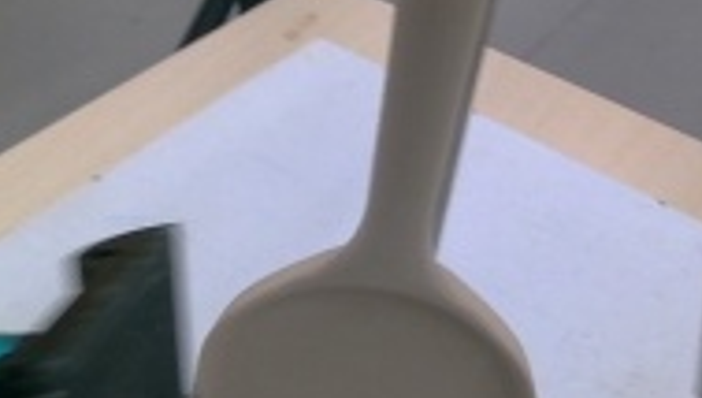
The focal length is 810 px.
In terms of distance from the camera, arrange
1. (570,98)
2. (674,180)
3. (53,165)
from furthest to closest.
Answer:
(570,98), (674,180), (53,165)

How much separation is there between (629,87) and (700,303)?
140.7 centimetres

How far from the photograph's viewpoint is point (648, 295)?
41.3cm

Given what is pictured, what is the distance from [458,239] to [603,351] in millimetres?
95

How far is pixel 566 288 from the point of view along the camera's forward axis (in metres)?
0.413

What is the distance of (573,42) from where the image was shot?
1842 millimetres

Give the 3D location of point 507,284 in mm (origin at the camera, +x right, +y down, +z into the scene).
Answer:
(80, 44, 412)

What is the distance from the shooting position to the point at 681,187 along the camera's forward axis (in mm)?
500

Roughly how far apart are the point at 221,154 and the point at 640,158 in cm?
26.6

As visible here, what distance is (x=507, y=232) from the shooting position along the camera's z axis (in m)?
0.441

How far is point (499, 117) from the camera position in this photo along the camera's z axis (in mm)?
531

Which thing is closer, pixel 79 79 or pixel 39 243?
pixel 39 243

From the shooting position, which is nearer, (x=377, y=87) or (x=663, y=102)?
(x=377, y=87)

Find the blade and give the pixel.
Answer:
[365, 388]

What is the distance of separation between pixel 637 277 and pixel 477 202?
3.75 inches

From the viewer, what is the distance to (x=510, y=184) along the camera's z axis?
0.470 meters

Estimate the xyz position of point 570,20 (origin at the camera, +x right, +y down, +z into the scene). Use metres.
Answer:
(0.519, -0.419, 1.915)

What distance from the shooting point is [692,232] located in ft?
1.485
